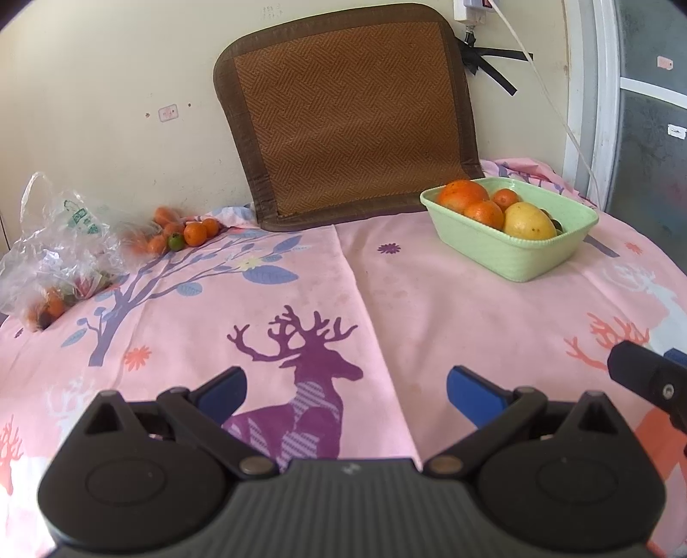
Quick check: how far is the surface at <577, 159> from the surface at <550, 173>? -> That's roughly 11.0 centimeters.
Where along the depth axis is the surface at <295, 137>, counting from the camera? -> The camera is 45.2 centimeters from the surface at <295, 137>.
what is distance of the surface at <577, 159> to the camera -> About 50.3 centimeters.
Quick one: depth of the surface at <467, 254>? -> About 32.4 centimeters.
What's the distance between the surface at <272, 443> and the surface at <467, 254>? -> My estimate is 26.3 centimeters.
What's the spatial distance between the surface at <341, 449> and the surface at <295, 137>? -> Close to 44.4 centimeters.
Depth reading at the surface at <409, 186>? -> Somewhere near 49.8 centimeters.
